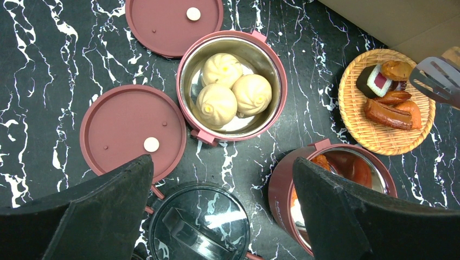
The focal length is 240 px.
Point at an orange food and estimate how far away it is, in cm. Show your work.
Pixel: (408, 105)
Edge pixels: (402, 102), (421, 125)
Span in pixels = sqrt((421 - 402)^2 + (125 - 102)^2) = 30 px
Actual span: about 4.9 cm
Distance = focal length * actual span / span in pixels = 240 * 4.9 / 30 = 39.2 cm
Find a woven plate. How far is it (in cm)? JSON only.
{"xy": [387, 141], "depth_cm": 38.4}
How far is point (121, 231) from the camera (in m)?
0.105
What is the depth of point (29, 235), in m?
0.056
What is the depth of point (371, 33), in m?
0.397
